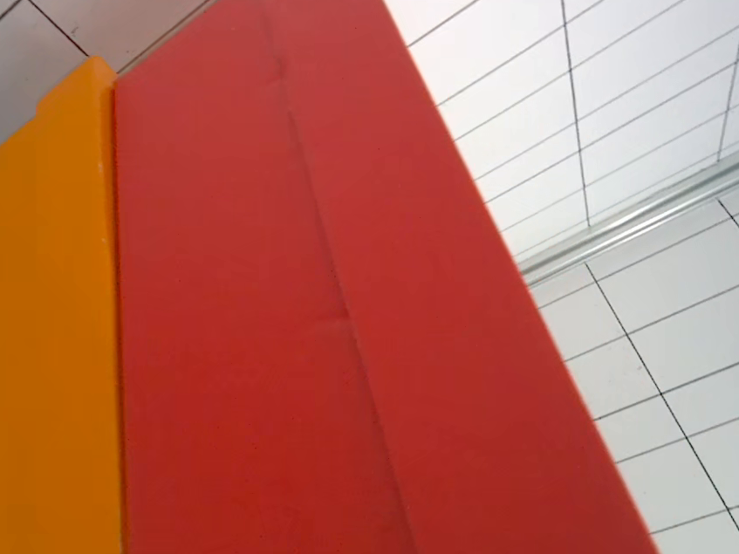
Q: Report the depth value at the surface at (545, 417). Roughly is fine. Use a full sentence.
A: In camera coordinates, the surface at (545, 417) has a depth of 12 cm.
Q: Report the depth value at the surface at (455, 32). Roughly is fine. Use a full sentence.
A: In camera coordinates, the surface at (455, 32) has a depth of 53 cm.
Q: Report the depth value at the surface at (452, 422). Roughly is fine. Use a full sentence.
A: In camera coordinates, the surface at (452, 422) has a depth of 13 cm.
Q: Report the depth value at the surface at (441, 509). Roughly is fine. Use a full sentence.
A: In camera coordinates, the surface at (441, 509) has a depth of 12 cm.
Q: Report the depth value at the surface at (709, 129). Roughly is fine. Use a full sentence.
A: In camera coordinates, the surface at (709, 129) has a depth of 81 cm.
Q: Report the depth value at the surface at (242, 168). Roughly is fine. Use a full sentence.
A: In camera coordinates, the surface at (242, 168) has a depth of 20 cm.
